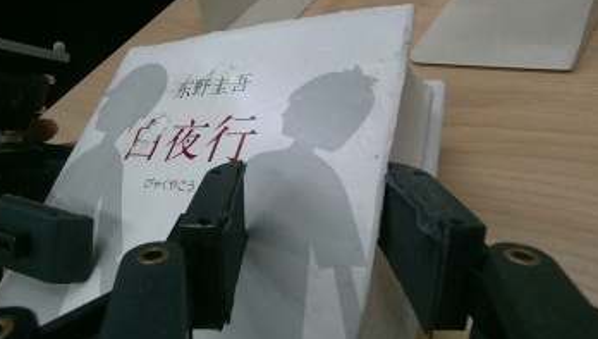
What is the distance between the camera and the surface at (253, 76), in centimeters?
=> That's 13.8 cm.
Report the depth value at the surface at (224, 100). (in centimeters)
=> Maybe 13.7 cm.
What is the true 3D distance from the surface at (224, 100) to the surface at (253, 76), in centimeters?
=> Estimated: 1.4 cm.
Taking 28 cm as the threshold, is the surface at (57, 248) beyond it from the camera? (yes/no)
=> no
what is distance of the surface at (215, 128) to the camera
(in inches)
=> That's 5.1 in.
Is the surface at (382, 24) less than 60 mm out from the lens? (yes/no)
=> no
